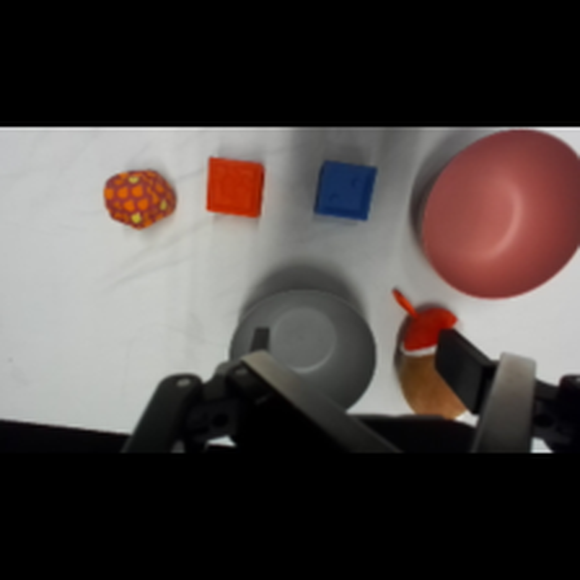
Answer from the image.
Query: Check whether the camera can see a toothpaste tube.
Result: Nope.
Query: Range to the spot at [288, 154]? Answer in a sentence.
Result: The scene depth at the spot at [288, 154] is 15 inches.
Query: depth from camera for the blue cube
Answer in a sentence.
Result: From the lens, the blue cube is about 13 inches away.
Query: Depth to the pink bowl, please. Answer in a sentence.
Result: The estimated depth of the pink bowl from the camera is 15 inches.
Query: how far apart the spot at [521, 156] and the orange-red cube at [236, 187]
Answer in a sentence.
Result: The straight-line distance between the spot at [521, 156] and the orange-red cube at [236, 187] is 12 inches.
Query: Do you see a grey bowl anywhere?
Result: Yep.
